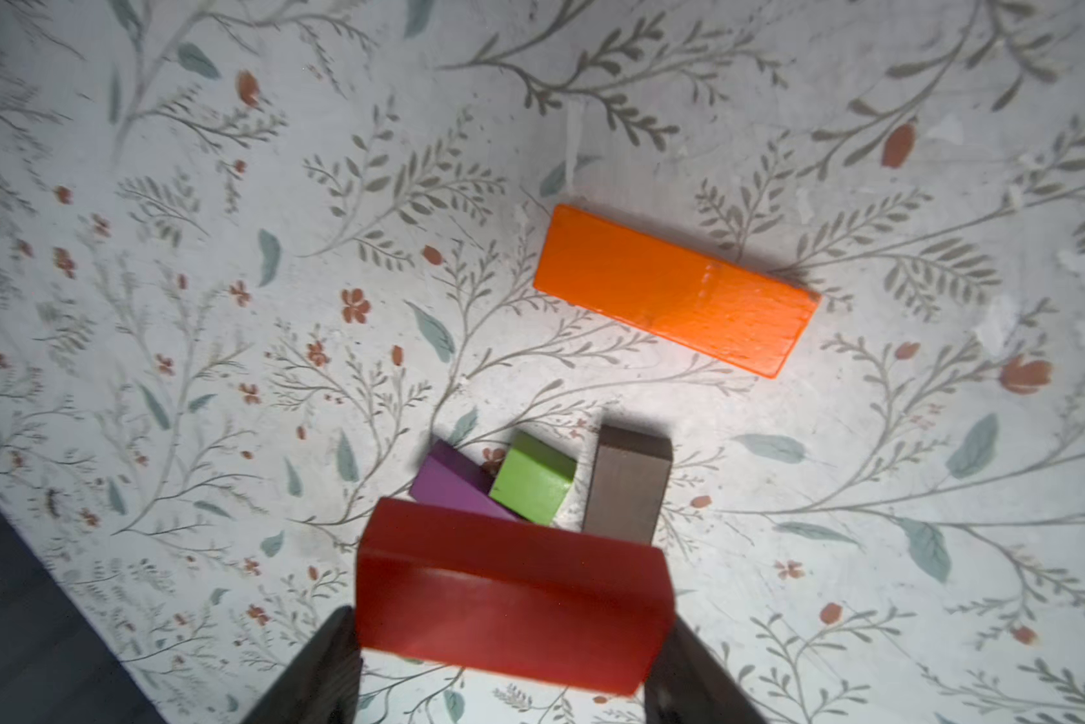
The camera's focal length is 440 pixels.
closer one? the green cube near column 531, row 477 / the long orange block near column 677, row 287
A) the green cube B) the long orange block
B
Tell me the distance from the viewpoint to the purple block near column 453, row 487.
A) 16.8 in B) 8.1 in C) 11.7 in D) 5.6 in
B
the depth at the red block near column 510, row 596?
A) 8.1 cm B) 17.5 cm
A
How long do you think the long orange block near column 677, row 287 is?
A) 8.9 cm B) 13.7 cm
A
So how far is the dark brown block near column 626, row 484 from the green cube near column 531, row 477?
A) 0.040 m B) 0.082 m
A
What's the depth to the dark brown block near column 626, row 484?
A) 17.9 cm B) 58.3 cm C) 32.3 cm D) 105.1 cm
A
